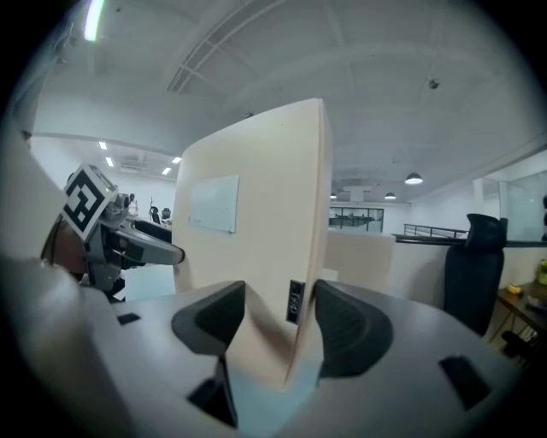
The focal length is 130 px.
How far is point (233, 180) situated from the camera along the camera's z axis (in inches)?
4.04

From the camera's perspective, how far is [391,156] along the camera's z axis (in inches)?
133.63

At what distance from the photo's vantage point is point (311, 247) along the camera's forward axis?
7.5 centimetres

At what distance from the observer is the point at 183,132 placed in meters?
1.891

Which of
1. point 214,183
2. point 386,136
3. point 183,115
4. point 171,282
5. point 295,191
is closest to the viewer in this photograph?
point 295,191

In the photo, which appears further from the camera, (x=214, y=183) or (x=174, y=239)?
(x=174, y=239)

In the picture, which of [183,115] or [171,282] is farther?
[183,115]

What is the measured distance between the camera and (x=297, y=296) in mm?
77

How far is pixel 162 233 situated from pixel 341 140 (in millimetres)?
4407

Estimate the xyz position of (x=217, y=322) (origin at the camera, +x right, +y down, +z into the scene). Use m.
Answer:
(-0.038, 0.065, 0.061)

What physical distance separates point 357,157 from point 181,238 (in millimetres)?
5296

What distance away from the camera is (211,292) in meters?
0.068

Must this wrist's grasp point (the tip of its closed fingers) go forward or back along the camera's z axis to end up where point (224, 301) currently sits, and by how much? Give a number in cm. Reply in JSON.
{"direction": "back", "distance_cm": 3.7}

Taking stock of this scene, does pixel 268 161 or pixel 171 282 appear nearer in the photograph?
pixel 268 161

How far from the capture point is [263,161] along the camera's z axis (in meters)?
0.094

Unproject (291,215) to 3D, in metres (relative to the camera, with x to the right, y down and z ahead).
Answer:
(0.008, -0.001, 0.082)

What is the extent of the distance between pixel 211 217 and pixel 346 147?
4669 mm

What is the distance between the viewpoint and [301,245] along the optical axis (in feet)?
0.255

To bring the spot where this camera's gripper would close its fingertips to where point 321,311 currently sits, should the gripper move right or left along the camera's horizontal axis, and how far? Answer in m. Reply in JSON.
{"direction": "right", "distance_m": 0.039}

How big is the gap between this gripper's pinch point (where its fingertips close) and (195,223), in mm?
94

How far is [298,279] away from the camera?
0.077 m

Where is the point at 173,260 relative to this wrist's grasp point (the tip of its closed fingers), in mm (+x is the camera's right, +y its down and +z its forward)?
(-135, 7, 32)

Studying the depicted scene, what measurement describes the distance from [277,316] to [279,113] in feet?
0.537

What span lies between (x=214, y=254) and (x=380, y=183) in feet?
23.404

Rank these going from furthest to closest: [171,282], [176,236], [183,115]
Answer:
[183,115] → [171,282] → [176,236]

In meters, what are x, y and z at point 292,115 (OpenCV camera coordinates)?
(0.010, -0.079, 0.086)

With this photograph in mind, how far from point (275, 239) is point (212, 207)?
2.70 inches
